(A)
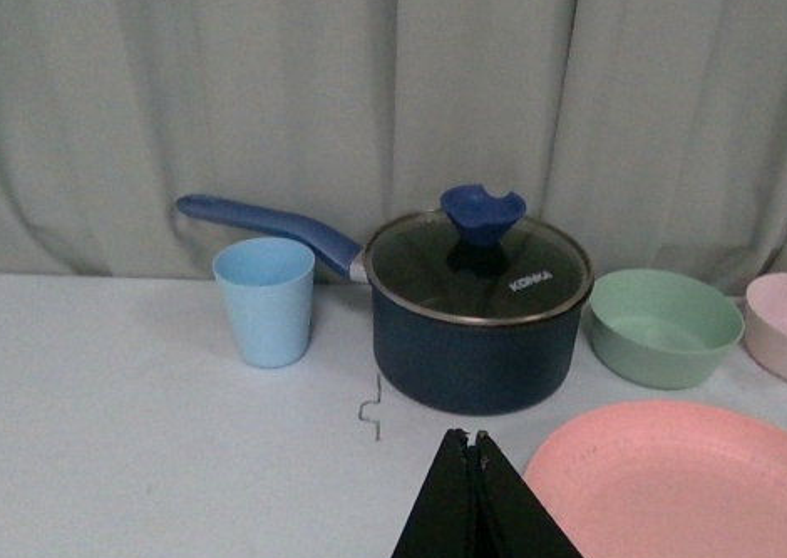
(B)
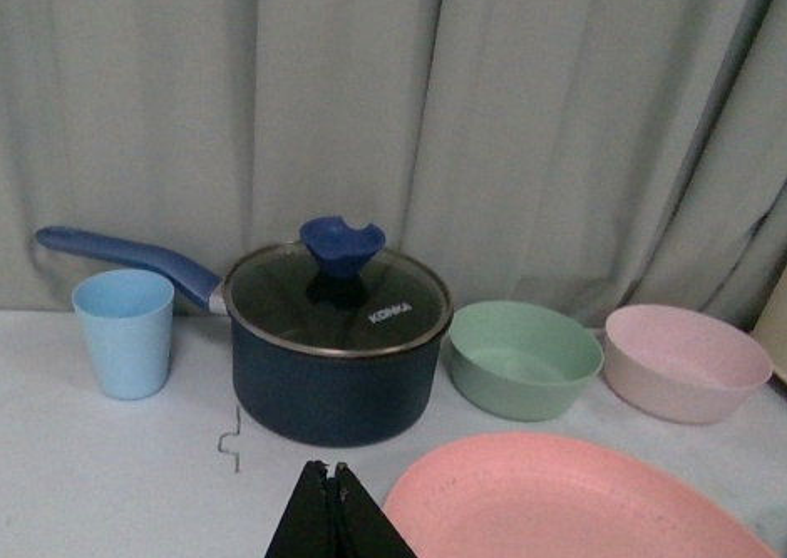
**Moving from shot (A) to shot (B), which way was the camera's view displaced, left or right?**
right

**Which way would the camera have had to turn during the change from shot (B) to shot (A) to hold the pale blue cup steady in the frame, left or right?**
right

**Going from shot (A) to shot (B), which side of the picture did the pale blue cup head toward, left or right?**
left

